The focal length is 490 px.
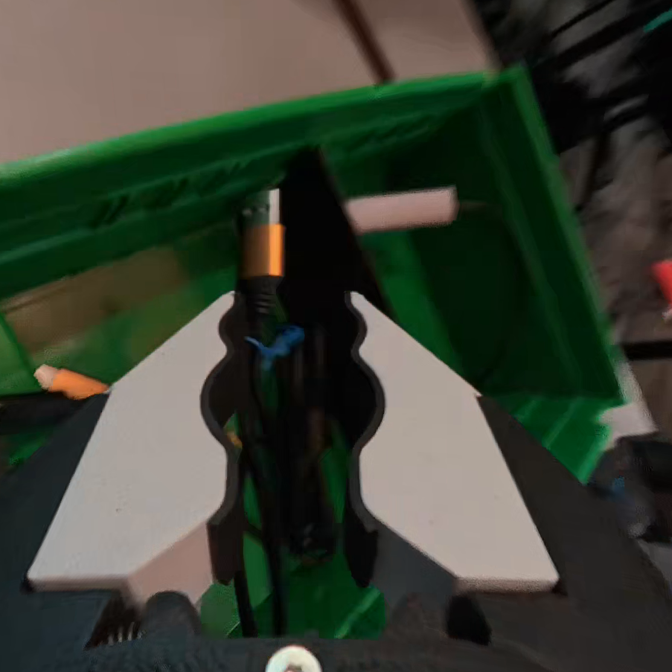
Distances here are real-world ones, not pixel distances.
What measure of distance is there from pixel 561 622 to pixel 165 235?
0.684ft

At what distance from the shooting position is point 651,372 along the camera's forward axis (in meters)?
2.708

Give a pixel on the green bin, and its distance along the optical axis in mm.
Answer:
(90, 199), 138 mm

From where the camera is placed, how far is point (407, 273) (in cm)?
35.4

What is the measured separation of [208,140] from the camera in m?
0.146

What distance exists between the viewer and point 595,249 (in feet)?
7.971

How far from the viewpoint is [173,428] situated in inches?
3.24

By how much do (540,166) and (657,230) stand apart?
3323mm

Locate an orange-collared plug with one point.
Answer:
[262,249]

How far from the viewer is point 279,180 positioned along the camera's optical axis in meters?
0.223

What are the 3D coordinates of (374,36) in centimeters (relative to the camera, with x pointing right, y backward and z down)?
(2.4, -36.5, -22.0)

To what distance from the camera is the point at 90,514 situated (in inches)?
2.63

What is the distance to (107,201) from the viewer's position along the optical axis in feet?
0.480

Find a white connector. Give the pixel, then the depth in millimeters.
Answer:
[401, 209], 280 millimeters

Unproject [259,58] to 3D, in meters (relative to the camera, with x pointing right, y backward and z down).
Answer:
(-0.049, -0.290, -0.166)

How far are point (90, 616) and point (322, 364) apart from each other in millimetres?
186

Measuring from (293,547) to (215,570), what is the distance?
7.21 inches
